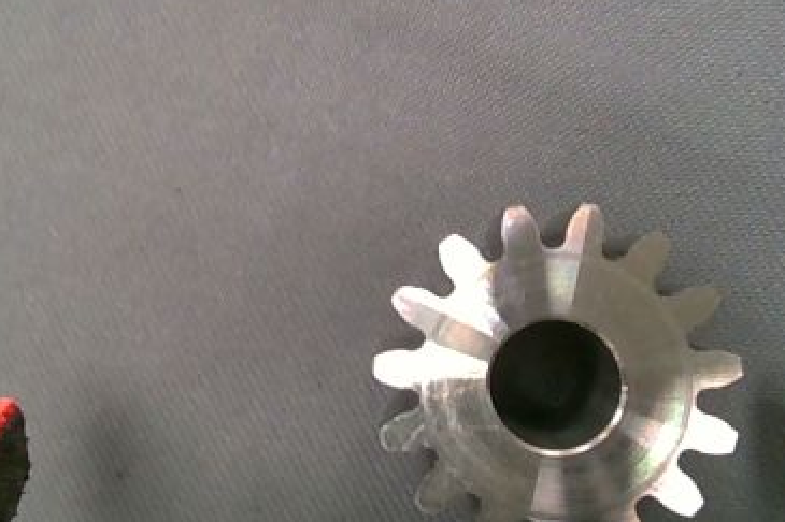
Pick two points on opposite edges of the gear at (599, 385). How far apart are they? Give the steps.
Physical span ≈ 3.8 cm
Opposite edges: (416, 391), (734, 381)
Apparent span = √((734 − 416)² + (391 − 381)²) = 318 px
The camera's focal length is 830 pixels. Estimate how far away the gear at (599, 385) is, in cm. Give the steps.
Distance = focal length × physical span / apparent span = 830 × 3.8 / 318 = 9.9 cm
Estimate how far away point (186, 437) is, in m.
0.118
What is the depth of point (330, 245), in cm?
11.9
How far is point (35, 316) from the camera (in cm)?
12.1
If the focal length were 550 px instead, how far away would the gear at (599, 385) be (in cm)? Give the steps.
Distance = focal length × physical span / apparent span = 550 × 3.8 / 318 = 6.6 cm
